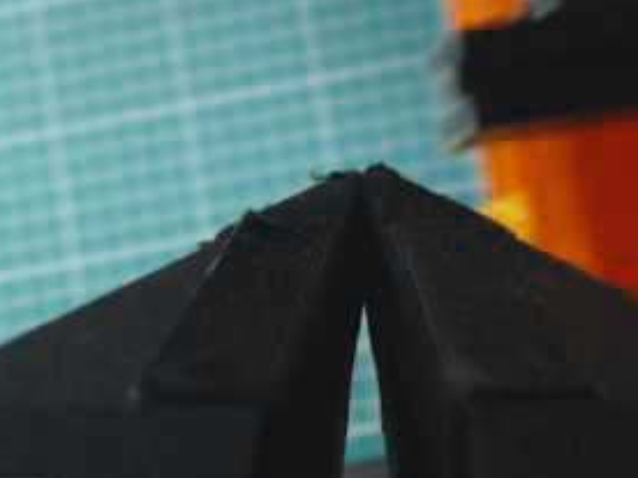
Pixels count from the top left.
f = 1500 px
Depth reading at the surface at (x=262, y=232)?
Approx. 5.0 in.
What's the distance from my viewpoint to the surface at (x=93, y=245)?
Approx. 21.4 in.
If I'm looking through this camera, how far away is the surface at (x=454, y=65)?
Approx. 10.6 in.
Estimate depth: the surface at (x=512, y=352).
Approx. 3.8 in.
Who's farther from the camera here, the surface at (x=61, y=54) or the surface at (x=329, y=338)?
The surface at (x=61, y=54).
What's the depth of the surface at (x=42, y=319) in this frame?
Approx. 21.4 in.
